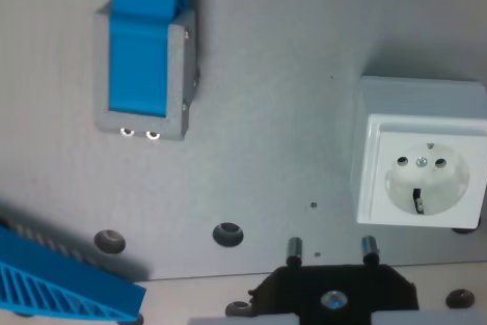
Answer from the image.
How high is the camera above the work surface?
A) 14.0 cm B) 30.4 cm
B) 30.4 cm
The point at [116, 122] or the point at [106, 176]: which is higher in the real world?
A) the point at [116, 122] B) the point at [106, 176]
A) the point at [116, 122]
